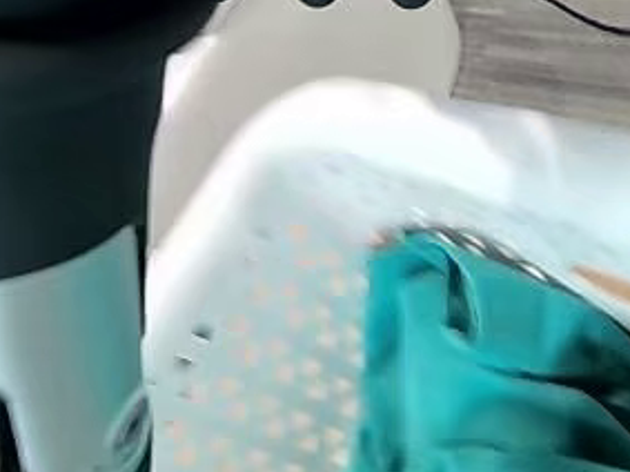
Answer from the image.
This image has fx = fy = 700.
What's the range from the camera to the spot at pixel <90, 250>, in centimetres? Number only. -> 7
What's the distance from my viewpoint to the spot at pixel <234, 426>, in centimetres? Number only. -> 25
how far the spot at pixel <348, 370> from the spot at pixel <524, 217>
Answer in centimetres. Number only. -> 11
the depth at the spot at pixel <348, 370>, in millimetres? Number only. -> 273
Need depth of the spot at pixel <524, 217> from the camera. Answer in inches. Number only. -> 7
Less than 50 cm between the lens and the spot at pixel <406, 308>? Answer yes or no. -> yes
